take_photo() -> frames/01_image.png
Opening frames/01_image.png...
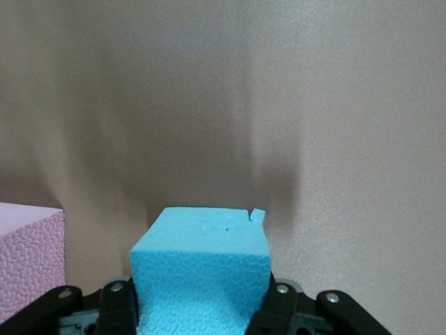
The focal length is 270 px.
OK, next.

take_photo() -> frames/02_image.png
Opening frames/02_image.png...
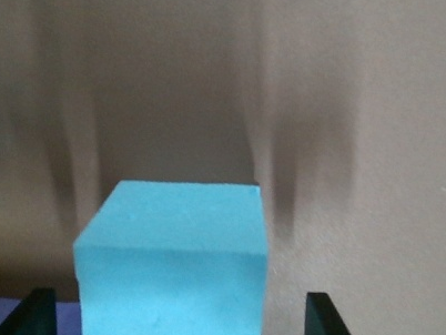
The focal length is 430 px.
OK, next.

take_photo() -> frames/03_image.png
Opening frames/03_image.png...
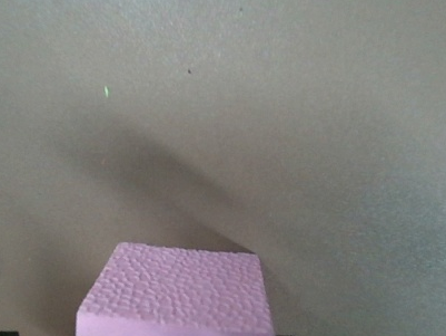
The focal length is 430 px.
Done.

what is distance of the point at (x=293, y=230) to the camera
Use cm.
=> roughly 18.2cm
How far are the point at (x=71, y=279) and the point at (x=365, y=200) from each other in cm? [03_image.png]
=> roughly 13.0cm
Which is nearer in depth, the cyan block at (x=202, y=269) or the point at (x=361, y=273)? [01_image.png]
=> the cyan block at (x=202, y=269)
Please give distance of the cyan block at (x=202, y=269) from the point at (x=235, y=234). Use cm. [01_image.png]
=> roughly 2.5cm
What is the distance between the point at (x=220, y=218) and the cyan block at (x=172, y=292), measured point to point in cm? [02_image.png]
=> roughly 3.1cm
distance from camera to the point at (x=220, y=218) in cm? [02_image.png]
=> roughly 14.5cm
